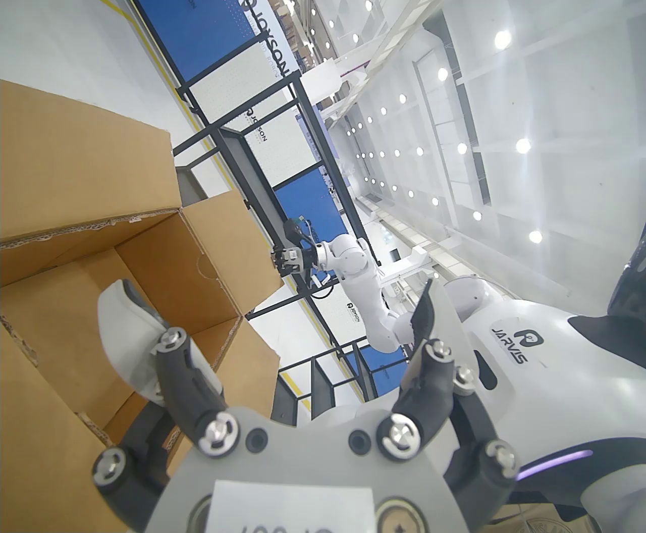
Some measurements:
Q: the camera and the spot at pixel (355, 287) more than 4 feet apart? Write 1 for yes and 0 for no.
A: 0
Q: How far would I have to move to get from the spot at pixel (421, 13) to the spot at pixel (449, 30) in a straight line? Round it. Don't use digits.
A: two feet
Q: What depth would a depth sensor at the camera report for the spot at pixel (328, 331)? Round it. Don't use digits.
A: twelve feet
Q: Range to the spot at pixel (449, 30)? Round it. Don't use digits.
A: thirteen feet
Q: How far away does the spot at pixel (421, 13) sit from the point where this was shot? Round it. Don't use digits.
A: twelve feet
